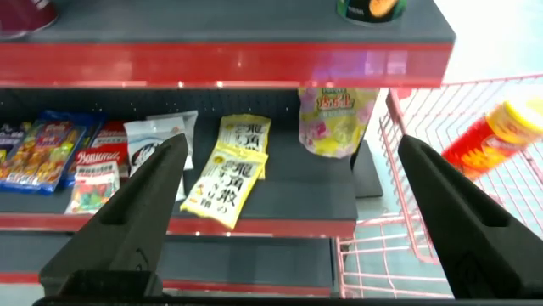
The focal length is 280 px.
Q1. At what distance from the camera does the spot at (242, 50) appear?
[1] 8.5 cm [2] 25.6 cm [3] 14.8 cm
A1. 2

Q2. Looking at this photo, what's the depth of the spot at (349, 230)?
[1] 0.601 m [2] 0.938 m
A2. 1

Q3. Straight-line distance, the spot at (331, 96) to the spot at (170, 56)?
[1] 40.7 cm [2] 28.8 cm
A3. 1

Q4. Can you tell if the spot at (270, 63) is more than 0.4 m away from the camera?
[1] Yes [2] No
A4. 2

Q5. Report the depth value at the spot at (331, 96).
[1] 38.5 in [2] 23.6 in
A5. 2

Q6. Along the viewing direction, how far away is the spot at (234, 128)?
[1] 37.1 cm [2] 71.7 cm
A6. 2

